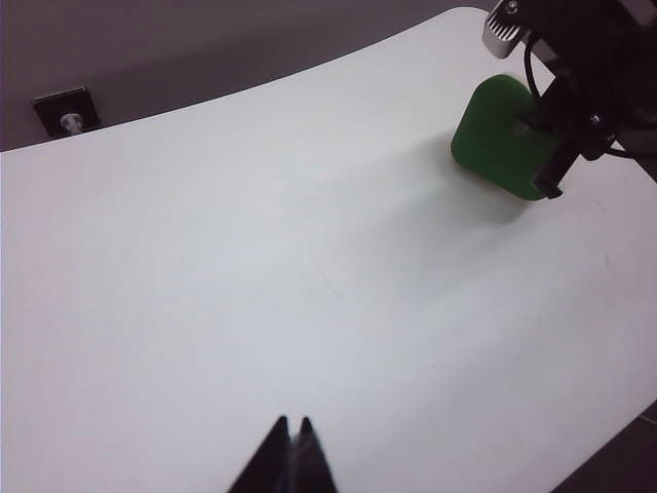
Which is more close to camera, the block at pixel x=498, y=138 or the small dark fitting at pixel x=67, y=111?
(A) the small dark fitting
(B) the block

B

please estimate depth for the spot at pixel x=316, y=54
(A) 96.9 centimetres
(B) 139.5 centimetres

A

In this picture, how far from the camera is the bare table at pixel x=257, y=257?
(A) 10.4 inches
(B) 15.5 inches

B

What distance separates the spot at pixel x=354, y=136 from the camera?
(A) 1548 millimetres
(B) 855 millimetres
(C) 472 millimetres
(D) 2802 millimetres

C

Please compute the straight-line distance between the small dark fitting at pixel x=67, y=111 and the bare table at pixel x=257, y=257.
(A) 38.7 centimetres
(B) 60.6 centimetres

B

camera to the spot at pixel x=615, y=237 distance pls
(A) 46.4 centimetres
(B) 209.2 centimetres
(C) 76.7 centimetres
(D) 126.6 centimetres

A

